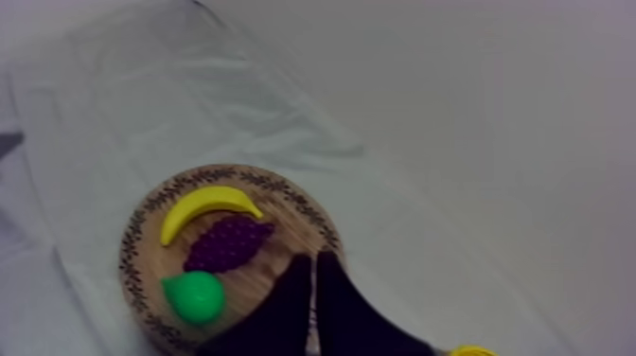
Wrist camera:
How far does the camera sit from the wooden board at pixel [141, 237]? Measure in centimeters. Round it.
Somewhere near 44 centimeters.
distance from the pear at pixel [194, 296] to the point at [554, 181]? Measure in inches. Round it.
Around 20 inches, point to point.
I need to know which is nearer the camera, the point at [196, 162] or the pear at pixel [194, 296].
That would be the pear at pixel [194, 296].
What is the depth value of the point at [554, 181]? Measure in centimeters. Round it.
48 centimeters from the camera.
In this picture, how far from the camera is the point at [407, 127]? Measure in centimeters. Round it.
It's 63 centimeters away.
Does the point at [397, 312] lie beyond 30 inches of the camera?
Nope
